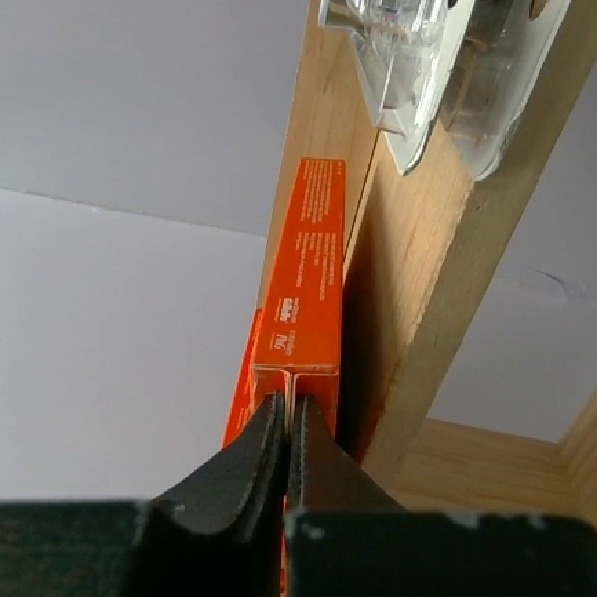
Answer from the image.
- Distance of the orange box seen at [295, 359] from the lens?
- approx. 5 in
